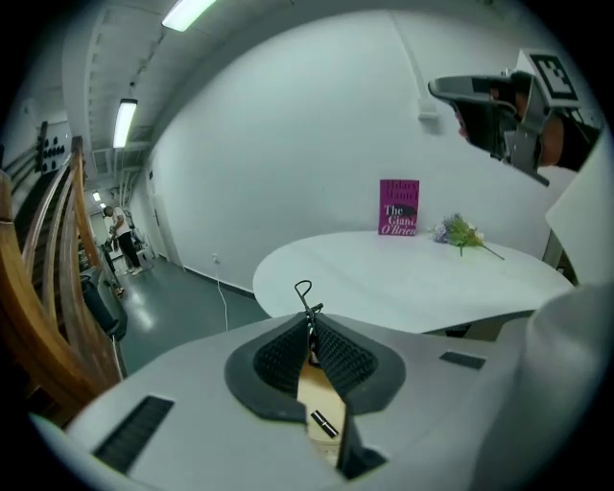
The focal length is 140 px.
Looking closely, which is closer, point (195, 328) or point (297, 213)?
point (297, 213)

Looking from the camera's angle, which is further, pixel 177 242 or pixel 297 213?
pixel 177 242

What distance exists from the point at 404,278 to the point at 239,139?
1175mm

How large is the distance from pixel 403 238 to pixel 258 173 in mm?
884

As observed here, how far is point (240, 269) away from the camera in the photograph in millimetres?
1263

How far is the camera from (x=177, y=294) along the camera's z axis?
1.45 m

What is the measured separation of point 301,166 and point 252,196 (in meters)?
0.40

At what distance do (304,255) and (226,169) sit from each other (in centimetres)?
96.2

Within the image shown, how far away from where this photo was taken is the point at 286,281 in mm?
344

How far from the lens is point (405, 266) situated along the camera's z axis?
0.35 metres

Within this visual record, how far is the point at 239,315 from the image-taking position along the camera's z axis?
3.792 feet

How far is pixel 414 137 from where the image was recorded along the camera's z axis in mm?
463

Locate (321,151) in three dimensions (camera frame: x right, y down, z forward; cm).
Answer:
(6.8, -47.0, 65.1)

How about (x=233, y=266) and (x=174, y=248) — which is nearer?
(x=233, y=266)

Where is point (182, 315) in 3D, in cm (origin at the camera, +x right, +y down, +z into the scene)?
(-132.5, 75.1, 114.7)

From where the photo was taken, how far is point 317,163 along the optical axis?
0.68 metres

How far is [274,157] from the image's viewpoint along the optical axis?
760mm

